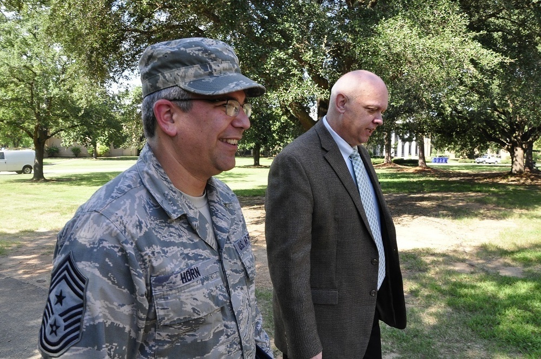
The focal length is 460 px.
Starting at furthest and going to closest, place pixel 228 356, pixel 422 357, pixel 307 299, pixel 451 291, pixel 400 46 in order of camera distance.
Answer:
pixel 400 46, pixel 451 291, pixel 422 357, pixel 307 299, pixel 228 356

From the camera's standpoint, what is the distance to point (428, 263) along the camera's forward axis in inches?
289

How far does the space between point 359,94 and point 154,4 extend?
32.1ft

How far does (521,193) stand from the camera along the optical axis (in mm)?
17766

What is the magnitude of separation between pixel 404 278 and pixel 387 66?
4.57 meters

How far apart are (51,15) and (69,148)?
63.3 metres

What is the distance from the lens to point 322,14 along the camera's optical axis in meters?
9.53

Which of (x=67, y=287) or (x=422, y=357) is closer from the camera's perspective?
(x=67, y=287)

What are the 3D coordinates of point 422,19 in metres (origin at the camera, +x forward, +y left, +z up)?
(9.53, -3.16, 3.33)

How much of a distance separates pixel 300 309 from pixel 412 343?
247 cm

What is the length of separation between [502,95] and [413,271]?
30.1 ft

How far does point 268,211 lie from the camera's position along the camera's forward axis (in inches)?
103

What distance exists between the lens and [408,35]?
881 centimetres

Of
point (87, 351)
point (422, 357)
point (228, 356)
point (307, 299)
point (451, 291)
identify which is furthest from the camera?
point (451, 291)

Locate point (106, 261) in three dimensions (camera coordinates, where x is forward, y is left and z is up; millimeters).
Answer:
(1283, 460, -230)

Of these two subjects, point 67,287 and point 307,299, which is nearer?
point 67,287

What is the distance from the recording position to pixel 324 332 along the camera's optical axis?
255cm

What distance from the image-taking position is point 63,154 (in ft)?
226

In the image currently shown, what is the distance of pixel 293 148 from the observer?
2.67 meters

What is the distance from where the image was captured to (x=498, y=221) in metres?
11.3

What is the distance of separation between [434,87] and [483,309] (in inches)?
213

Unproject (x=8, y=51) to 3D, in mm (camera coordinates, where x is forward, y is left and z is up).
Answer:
(21281, 12181, 5971)
